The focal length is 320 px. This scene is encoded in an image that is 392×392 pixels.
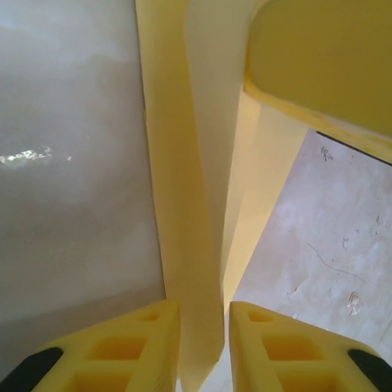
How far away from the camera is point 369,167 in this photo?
0.634 ft

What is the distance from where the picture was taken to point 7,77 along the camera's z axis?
7.3 centimetres

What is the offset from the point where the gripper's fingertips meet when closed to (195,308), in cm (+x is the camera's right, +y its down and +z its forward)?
(-0.3, 0.0, 0.7)

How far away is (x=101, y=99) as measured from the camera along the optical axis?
0.285 ft

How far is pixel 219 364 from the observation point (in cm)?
12.3

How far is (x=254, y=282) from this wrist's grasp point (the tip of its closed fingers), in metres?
0.045

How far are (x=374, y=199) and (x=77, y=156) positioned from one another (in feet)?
0.611

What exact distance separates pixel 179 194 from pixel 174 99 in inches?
1.06

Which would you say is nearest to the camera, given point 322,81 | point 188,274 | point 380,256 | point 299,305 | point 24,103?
point 322,81

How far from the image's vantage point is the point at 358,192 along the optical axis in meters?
0.185

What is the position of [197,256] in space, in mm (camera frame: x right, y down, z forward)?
(0, 18, 98)

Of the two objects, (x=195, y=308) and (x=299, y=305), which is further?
(x=299, y=305)

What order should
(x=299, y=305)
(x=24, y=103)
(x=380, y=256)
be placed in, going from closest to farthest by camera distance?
(x=24, y=103) → (x=299, y=305) → (x=380, y=256)

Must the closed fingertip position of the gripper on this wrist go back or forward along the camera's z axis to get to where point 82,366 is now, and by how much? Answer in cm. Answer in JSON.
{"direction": "back", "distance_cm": 3.5}

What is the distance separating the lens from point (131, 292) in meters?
0.097

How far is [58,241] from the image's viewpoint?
0.083m

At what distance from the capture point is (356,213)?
0.611ft

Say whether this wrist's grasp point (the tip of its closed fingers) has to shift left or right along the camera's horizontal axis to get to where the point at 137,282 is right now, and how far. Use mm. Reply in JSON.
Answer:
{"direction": "left", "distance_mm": 21}

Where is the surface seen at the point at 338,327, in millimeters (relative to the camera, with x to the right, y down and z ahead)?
(82, 76, 182)

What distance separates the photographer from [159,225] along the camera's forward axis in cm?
9.9

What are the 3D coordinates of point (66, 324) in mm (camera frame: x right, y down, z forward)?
(-35, 34, 86)

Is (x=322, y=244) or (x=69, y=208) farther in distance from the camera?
(x=322, y=244)

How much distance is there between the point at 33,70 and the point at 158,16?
36mm

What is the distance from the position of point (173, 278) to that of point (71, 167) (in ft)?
0.147

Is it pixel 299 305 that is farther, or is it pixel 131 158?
pixel 299 305

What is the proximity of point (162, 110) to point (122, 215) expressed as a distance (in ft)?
0.105

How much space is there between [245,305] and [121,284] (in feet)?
0.121
